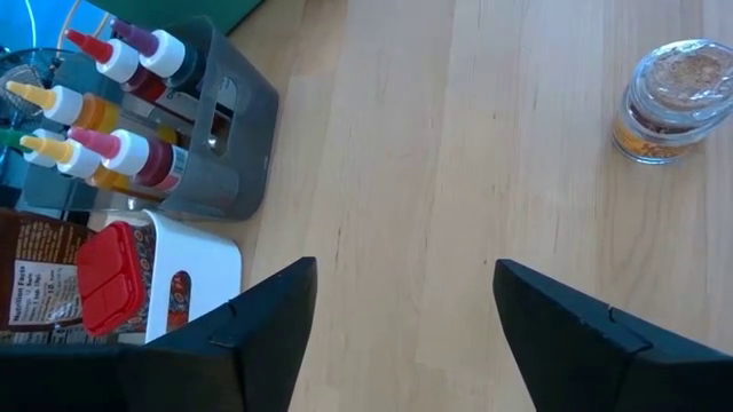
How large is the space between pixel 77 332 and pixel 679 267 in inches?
14.67

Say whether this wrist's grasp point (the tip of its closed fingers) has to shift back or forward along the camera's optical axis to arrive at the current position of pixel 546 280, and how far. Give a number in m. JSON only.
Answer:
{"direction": "back", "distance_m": 0.021}

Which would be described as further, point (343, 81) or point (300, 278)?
point (343, 81)

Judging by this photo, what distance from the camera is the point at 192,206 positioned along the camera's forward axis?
0.254 meters

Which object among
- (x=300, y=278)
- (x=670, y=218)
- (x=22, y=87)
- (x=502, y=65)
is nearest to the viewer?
(x=300, y=278)

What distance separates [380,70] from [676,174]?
0.657ft

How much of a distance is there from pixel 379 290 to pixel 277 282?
0.167 m

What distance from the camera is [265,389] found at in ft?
0.228

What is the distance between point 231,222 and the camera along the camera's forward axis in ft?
1.028

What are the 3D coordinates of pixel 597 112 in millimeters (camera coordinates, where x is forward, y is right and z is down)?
(216, 134, -57)

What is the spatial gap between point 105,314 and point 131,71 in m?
0.171

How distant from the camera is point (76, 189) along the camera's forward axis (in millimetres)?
381

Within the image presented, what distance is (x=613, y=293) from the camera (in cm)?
19.3

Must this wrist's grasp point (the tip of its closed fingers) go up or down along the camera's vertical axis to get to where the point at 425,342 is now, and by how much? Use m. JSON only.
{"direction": "down", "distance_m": 0.063}

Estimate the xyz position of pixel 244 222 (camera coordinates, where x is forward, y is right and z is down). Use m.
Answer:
(0.309, -0.104, 0.011)

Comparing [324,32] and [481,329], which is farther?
[324,32]

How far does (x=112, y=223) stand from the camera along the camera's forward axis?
24.5cm

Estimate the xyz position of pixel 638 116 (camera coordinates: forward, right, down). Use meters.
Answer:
(0.171, 0.125, -0.044)

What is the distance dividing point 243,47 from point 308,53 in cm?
8.2

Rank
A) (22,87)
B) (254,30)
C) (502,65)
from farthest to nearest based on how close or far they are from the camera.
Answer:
(254,30), (22,87), (502,65)

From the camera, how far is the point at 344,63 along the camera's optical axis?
0.994ft

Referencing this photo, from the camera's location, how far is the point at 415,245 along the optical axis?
0.244 m

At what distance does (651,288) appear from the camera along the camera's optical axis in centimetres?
18.7

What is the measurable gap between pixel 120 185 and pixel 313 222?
0.143 m

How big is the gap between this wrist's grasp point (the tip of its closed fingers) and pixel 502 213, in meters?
0.137

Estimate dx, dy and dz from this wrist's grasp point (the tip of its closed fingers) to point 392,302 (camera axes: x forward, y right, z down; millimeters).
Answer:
(132, 5, 41)
